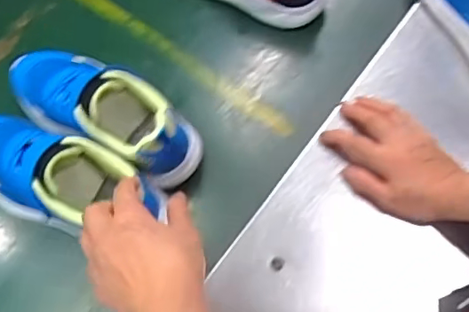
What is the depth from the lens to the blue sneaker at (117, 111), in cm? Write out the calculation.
Edge pixels: (12, 62), (202, 160)
Real size across the line of sight: about 22.7 cm
Size in pixels = sqrt((202 - 12)^2 + (160 - 62)^2) = 214 px
Focal length: about 540 px
Distance from the camera = focal length * real size / size in pixels = 540 * 22.7 / 214 = 57.3 cm
